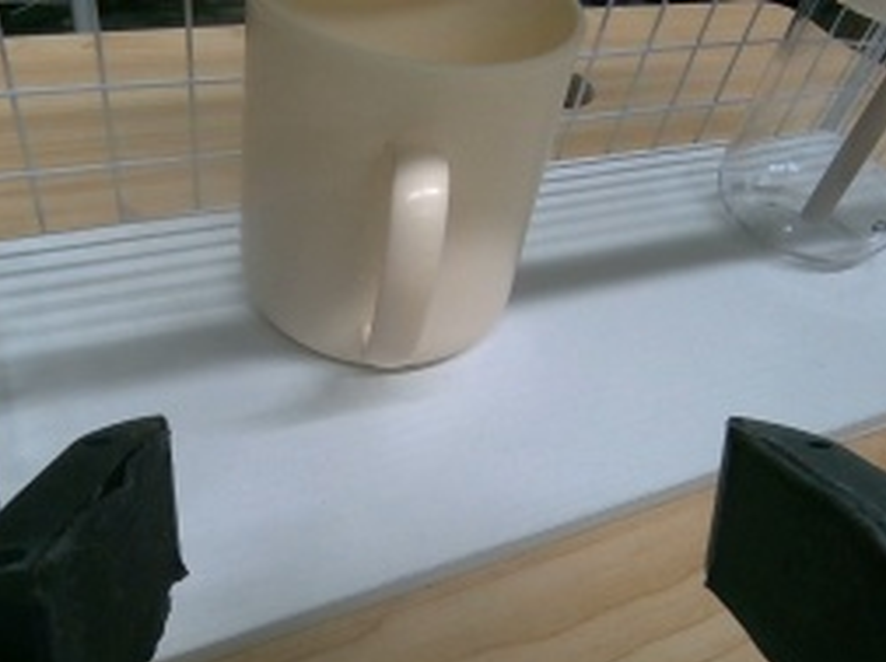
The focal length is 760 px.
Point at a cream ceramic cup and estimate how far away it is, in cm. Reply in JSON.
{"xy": [407, 92], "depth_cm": 16.0}
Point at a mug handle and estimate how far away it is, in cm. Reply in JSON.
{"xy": [421, 169], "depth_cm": 15.2}
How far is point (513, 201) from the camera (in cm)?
19.2
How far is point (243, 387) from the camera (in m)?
0.215
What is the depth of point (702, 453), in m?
0.220
